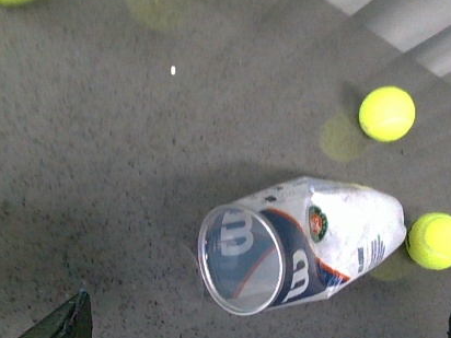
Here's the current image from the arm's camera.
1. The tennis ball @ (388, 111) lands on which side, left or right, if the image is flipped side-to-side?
left
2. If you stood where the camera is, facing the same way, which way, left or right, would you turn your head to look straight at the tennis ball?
right
